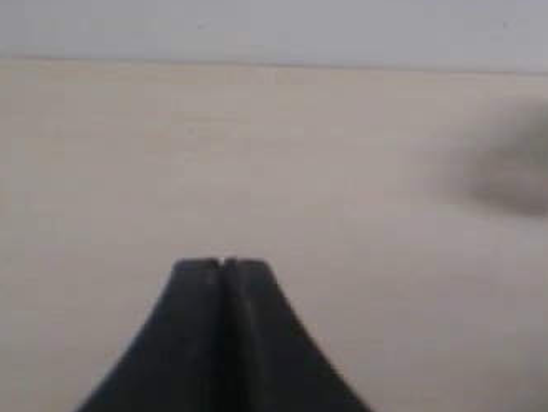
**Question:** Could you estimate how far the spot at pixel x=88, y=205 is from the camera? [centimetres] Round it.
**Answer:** 51 cm

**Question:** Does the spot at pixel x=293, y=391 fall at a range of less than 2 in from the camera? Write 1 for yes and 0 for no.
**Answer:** 0

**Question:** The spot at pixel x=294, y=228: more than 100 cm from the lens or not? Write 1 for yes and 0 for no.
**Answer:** 0

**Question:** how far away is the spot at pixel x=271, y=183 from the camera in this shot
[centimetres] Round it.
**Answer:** 54 cm

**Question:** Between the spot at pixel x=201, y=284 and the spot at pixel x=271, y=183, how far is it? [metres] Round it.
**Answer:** 0.44 m

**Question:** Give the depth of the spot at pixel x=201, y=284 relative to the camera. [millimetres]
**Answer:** 107 mm

